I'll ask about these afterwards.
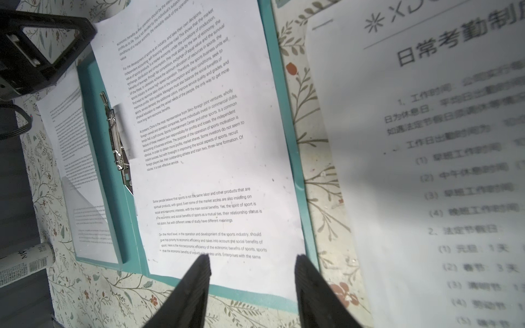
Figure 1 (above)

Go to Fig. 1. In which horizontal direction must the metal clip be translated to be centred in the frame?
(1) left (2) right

(2)

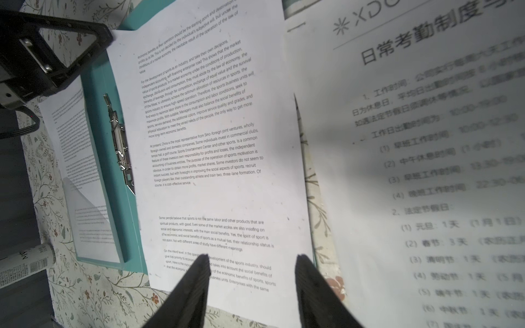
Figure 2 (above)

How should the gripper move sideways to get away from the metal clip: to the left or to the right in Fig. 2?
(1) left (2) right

(2)

